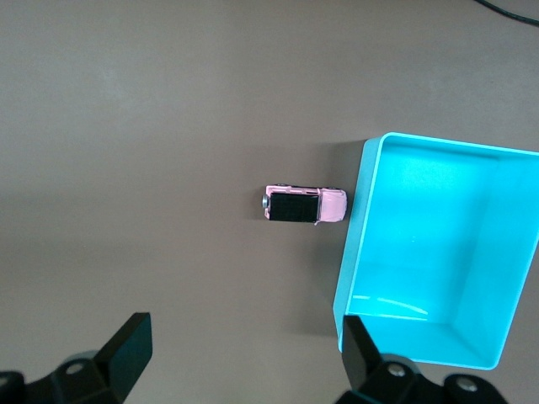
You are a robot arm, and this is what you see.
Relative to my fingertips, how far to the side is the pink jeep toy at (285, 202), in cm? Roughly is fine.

right 3

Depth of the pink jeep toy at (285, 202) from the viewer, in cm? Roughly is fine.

48

